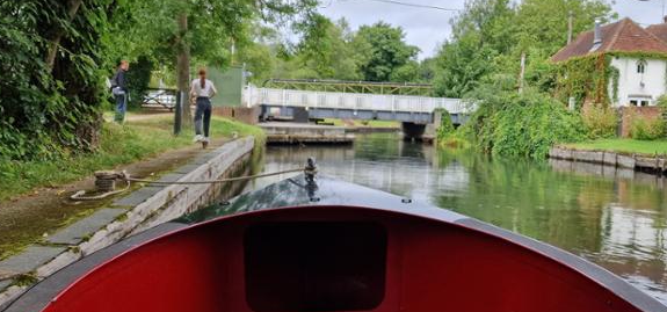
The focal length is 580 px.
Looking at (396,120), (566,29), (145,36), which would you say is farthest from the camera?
(566,29)

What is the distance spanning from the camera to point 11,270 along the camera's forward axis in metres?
2.94

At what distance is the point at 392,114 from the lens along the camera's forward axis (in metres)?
34.1

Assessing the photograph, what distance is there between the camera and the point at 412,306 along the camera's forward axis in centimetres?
302

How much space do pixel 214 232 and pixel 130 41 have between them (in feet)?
33.0

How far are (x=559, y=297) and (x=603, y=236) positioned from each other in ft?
26.1

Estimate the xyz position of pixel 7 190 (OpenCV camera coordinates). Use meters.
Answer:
(-2.82, 0.30, 5.12)

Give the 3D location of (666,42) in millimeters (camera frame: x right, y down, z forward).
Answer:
(18481, -6311, 31398)

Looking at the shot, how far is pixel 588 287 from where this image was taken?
2006 mm

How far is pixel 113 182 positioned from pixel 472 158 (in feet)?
70.0

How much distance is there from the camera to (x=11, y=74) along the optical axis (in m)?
6.27

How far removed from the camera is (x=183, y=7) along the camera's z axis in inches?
551

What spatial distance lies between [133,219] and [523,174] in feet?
51.2

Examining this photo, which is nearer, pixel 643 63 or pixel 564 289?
pixel 564 289

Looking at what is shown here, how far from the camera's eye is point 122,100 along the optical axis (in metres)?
12.4

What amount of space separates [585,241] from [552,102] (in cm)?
2009

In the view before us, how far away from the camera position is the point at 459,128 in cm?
3420

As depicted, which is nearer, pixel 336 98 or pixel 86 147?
pixel 86 147

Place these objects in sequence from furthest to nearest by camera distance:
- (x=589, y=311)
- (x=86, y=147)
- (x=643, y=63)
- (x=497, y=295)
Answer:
(x=643, y=63) → (x=86, y=147) → (x=497, y=295) → (x=589, y=311)

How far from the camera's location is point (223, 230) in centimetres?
291

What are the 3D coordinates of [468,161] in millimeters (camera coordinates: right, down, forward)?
(5477, 233, 23358)

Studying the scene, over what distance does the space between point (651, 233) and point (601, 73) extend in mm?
21131

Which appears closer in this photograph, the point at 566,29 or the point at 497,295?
the point at 497,295
